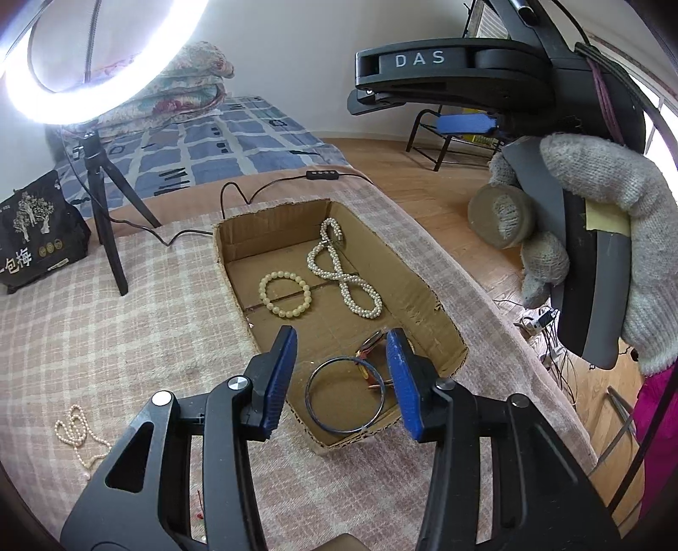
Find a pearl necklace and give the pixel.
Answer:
(343, 276)

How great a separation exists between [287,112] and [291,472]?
1.682 meters

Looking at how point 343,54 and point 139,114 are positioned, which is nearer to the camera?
point 139,114

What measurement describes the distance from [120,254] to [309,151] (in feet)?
1.707

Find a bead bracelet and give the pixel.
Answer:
[285,293]

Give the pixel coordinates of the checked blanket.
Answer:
(106, 339)

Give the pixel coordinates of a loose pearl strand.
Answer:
(79, 432)

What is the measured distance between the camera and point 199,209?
1.234 ft

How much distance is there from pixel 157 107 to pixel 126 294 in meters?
0.834

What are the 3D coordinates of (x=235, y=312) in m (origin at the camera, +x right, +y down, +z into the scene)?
(-0.114, 0.049, 0.267)

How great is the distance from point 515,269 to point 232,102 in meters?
1.576

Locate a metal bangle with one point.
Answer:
(345, 396)

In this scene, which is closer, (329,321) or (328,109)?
(329,321)

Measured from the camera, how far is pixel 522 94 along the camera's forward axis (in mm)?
64

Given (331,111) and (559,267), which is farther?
(331,111)

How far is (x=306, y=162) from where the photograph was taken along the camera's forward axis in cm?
59.0

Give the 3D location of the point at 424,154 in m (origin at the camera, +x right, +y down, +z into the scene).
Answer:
(0.609, -0.805, 1.677)

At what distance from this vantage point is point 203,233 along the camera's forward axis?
0.337 m

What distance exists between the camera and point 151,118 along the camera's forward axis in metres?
0.658

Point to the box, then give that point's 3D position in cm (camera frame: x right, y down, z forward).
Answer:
(436, 308), at (9.8, 4.1, 24.9)

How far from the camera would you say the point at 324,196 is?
45.8 centimetres

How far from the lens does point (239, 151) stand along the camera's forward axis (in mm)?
592

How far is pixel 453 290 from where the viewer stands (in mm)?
344
